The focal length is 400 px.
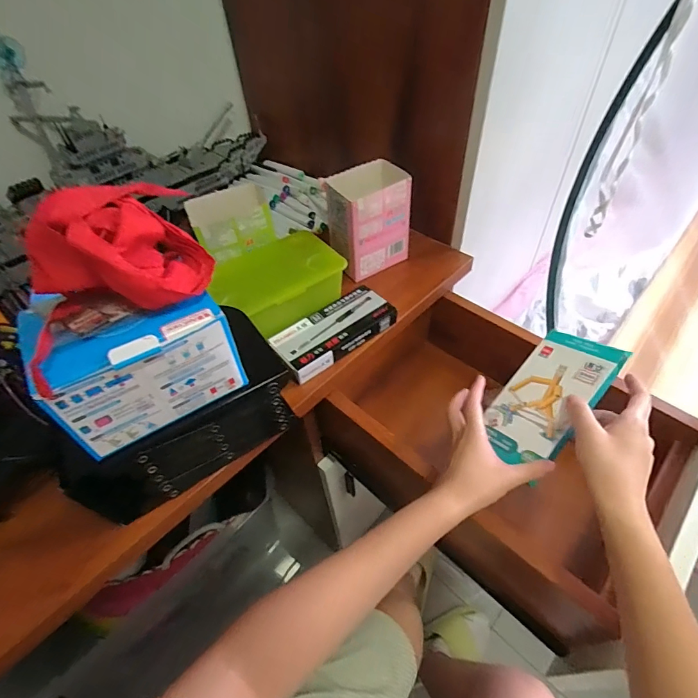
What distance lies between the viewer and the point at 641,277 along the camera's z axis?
85.5 cm

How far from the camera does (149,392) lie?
0.987ft

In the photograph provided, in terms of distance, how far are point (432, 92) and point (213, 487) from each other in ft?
1.764

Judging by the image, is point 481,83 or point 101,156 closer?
point 481,83

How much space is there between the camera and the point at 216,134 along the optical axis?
762 mm

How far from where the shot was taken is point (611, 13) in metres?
0.606

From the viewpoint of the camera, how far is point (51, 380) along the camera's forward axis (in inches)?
10.17

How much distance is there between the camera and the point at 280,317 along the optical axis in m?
0.477

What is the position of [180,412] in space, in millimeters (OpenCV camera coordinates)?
(-140, 53, 330)

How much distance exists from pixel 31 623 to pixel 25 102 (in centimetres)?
64.0

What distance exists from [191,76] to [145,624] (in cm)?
102.8

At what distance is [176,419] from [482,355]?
519 mm

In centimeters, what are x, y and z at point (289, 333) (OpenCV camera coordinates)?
(-7.3, -1.9, 48.7)

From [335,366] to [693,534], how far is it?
0.380 metres

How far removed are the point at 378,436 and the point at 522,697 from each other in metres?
0.428

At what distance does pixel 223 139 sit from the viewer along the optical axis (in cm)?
77.8

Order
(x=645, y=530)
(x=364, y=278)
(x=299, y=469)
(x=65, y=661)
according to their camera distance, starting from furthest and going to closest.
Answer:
(x=299, y=469)
(x=65, y=661)
(x=364, y=278)
(x=645, y=530)

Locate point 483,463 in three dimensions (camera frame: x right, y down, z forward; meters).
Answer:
(0.126, 0.108, 0.374)

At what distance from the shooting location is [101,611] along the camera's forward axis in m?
0.690

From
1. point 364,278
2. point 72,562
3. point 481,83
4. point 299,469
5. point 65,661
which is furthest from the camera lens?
point 299,469

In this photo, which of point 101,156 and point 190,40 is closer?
point 101,156

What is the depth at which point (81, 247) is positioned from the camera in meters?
0.243

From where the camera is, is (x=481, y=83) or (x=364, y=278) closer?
(x=481, y=83)
